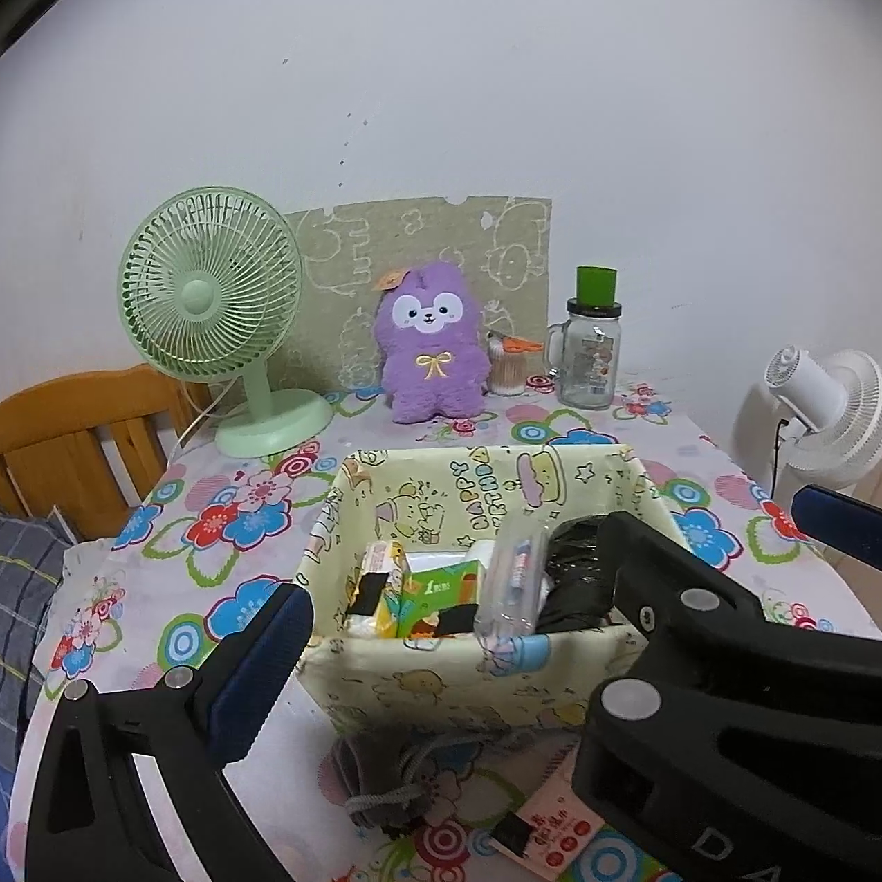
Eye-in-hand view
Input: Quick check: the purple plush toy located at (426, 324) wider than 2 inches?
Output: yes
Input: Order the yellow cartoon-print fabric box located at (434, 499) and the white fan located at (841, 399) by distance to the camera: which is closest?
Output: the yellow cartoon-print fabric box
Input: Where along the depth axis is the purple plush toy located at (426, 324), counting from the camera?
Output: approximately 20.3 inches
